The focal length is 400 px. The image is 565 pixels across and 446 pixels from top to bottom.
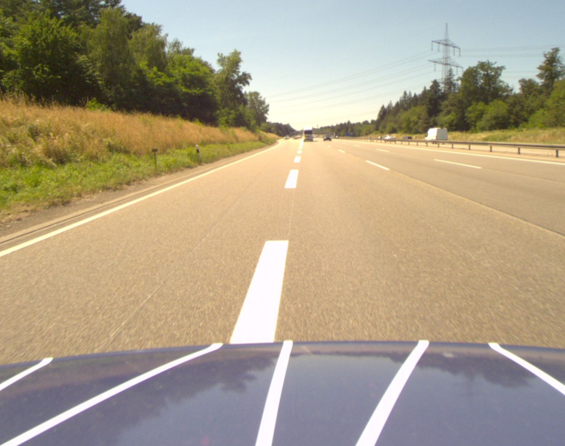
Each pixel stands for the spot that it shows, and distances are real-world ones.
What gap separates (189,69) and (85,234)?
44.7 m

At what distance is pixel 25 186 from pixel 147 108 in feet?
144

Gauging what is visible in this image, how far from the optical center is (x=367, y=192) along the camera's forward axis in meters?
10.8

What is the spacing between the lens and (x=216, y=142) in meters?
34.9

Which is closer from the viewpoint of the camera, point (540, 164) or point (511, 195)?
point (511, 195)

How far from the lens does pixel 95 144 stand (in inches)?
566

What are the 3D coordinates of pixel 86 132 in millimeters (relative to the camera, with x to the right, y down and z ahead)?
(-7620, -3520, 15235)

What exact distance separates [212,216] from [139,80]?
3870cm

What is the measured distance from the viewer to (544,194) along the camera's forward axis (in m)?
9.79

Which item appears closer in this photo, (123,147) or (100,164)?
(100,164)

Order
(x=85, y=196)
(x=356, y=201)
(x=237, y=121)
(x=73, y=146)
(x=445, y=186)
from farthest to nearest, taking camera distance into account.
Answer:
(x=237, y=121)
(x=73, y=146)
(x=445, y=186)
(x=85, y=196)
(x=356, y=201)

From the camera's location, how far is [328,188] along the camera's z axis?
11916 mm

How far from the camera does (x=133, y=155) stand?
687 inches

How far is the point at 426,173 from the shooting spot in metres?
14.9

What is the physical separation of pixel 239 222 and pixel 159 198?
164 inches

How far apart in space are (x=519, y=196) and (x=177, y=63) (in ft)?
158

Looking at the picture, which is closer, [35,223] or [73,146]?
[35,223]

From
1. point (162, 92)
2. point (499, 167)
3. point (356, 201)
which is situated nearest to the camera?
point (356, 201)

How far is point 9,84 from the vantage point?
35.7 metres

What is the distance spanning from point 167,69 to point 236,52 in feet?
102

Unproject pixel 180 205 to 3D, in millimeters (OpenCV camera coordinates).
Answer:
(-2474, -457, 9818)

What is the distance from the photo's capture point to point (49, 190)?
10.1m

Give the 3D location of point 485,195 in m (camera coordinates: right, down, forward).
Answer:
(4.93, -0.69, 9.72)
